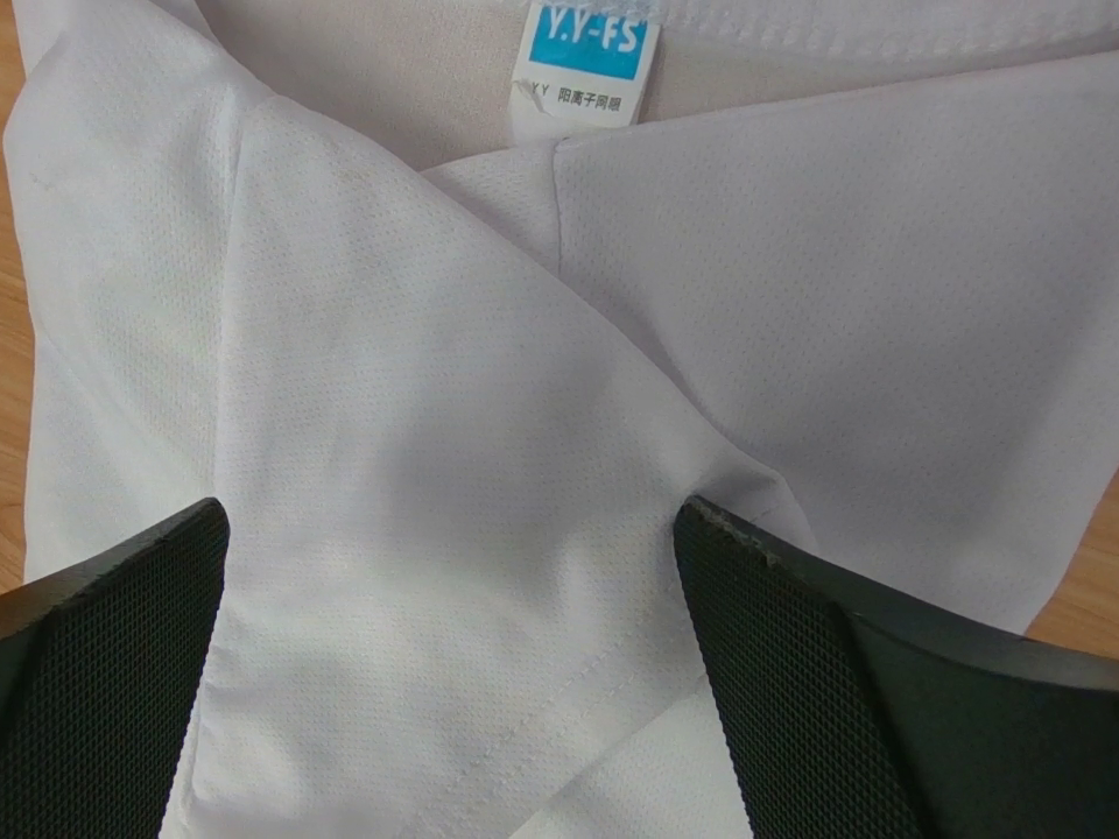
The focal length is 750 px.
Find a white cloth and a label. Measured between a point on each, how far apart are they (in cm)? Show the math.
White cloth: at (818, 310), depth ≈ 13.2 cm
Label: at (585, 60), depth ≈ 13.7 cm
Gap in the image plane ≈ 6.2 cm
Depth gap = 13.7 − 13.2 = 0.5 cm
Distance = √(gap in the image plane² + depth gap²) = √(6.2² + 0.5²) = 6.2 cm
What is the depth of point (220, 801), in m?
0.198
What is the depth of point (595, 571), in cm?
15.5
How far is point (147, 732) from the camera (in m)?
0.109
